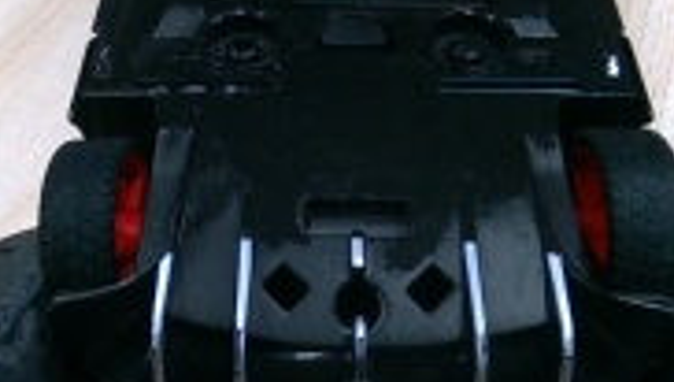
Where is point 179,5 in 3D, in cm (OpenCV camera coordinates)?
(-1.8, -2.1, 9.2)

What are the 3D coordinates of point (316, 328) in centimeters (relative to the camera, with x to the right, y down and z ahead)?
(-0.2, 1.2, 7.1)

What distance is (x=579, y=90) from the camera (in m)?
0.085

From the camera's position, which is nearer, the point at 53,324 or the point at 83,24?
the point at 53,324

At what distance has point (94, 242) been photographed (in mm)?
76

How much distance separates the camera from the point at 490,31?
90 millimetres

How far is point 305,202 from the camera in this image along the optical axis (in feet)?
0.250

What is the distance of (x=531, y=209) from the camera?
0.077 metres

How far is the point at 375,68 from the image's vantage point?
0.087 metres

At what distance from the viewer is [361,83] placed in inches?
3.36

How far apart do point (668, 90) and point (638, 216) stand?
68 mm

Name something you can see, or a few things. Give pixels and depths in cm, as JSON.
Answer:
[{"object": "black toy car", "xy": [364, 150], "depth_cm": 8.0}]

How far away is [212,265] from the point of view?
2.87 inches

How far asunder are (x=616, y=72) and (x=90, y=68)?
0.184ft

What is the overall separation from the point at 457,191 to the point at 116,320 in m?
0.034

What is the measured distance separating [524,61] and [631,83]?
0.011 m

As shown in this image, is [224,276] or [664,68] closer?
[224,276]
